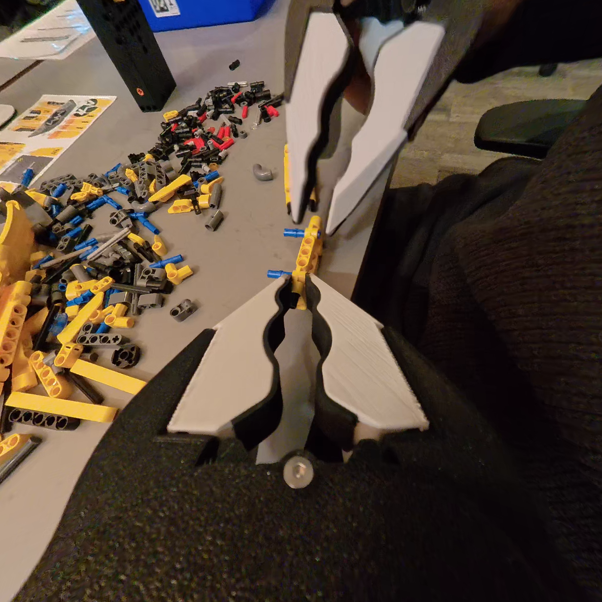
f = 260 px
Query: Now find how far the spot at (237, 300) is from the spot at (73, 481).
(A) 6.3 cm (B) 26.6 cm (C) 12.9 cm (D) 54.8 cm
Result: C
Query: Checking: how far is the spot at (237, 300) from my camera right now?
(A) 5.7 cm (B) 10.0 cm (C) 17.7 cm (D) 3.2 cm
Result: C
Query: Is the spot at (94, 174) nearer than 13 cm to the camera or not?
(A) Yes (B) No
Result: B
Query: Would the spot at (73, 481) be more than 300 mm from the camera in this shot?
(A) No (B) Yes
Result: A
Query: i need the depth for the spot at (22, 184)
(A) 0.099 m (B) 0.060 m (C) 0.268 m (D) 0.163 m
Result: C
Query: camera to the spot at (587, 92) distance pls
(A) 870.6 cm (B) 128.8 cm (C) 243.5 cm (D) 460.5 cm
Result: B
